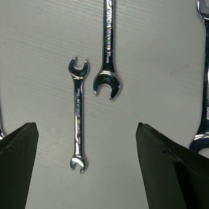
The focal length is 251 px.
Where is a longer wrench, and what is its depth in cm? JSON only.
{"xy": [108, 25], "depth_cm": 27.5}
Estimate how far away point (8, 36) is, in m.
0.312
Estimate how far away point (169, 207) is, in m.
0.089
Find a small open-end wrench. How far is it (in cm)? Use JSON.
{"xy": [78, 112], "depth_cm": 29.2}
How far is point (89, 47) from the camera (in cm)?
28.5
